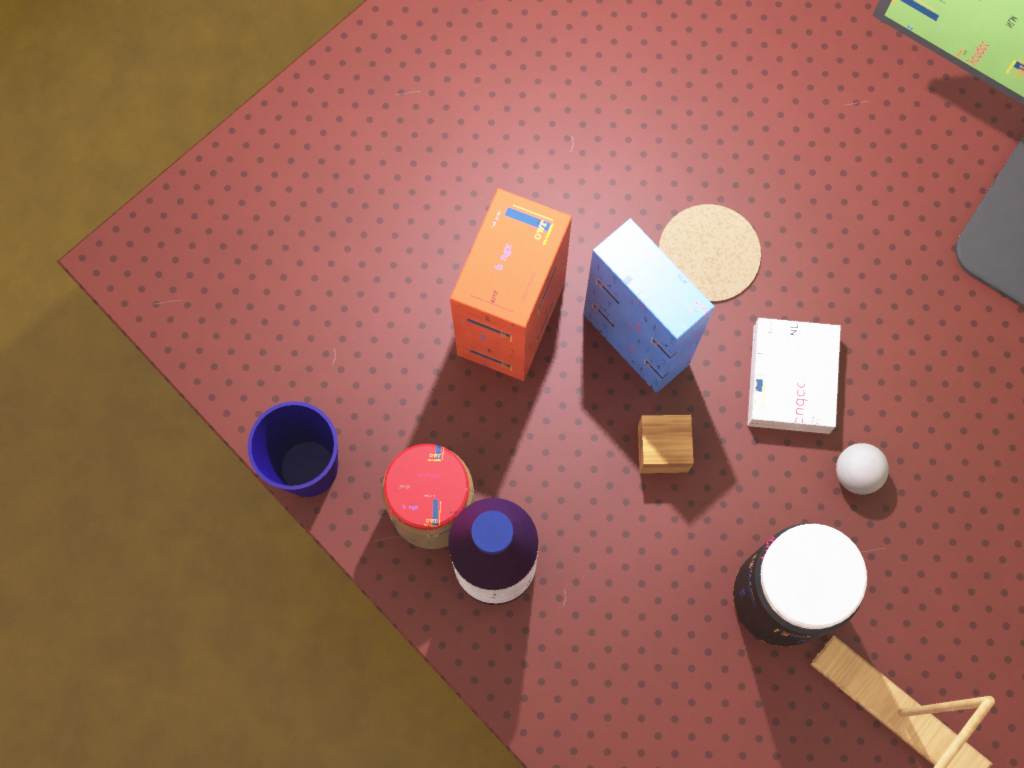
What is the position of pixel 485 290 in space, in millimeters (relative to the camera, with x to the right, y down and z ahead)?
(-20, -71, 1158)

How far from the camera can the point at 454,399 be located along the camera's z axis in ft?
4.288

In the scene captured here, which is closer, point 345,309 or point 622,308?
point 622,308

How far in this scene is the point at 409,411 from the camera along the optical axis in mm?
1305

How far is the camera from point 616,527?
4.199 ft

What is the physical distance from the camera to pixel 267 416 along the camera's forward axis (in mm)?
1210

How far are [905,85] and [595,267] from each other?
392mm

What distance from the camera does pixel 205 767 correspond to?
6.475ft

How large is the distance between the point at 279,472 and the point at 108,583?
852 millimetres

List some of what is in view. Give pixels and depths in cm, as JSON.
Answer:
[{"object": "jar", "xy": [426, 494], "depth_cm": 118.0}, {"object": "block", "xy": [665, 444], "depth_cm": 125.5}]

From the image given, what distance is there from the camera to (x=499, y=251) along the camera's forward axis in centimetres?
116.6

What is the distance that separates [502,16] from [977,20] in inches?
17.37

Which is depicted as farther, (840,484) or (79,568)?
(79,568)

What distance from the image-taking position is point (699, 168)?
4.457 feet

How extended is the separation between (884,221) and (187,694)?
114.0cm

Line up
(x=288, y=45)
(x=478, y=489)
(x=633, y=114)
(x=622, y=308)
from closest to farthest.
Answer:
(x=622, y=308) < (x=478, y=489) < (x=633, y=114) < (x=288, y=45)

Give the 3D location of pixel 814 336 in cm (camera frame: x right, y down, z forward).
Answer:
(25.7, -4.0, 129.1)

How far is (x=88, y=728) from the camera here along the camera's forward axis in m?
1.986
